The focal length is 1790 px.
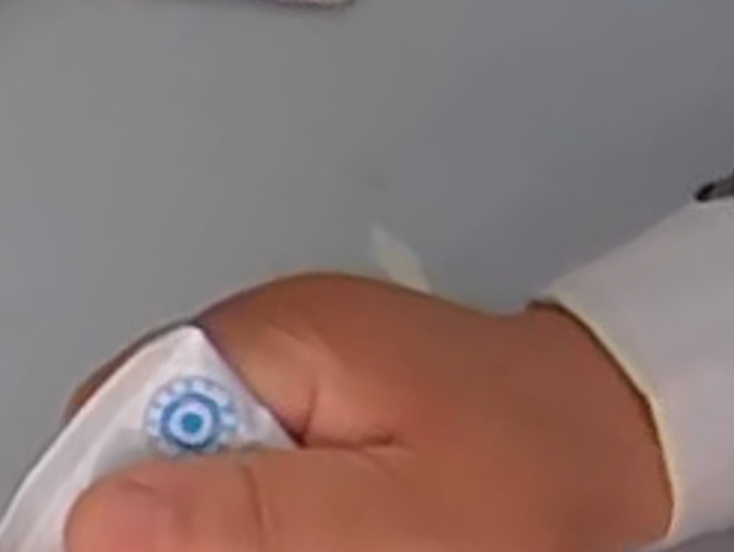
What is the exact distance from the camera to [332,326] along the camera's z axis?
1.080ft

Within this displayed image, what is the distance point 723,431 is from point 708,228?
0.050 metres

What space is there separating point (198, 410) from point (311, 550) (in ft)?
0.101

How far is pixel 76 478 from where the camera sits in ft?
1.017

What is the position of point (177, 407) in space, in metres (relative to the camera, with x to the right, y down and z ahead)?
(-0.032, 0.022, 0.310)

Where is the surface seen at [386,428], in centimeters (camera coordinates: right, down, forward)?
(0.3, 2.7, 31.7)

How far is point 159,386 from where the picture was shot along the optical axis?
30.9 cm

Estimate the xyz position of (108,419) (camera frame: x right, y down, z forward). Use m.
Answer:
(-0.044, 0.024, 0.309)

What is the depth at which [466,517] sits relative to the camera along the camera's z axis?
1.038ft

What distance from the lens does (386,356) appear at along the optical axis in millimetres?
328

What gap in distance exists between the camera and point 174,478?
0.305 meters

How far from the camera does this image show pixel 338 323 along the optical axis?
1.090ft

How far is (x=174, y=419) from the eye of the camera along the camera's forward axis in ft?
1.019

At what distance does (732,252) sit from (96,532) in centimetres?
15.1

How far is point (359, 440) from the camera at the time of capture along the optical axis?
317mm
